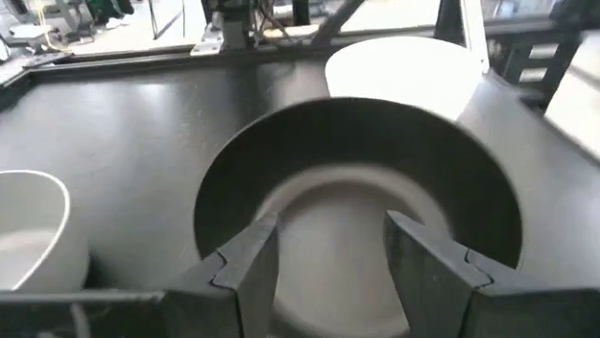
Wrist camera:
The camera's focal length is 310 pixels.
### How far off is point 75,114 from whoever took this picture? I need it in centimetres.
Around 44.0 cm.

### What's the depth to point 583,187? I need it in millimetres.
Its depth is about 265 mm.

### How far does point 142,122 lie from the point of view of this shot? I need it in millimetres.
That's 408 mm.

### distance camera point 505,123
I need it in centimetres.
Close to 34.9 cm.

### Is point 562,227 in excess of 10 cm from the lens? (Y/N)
Y

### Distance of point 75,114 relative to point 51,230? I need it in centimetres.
About 25.7 cm.

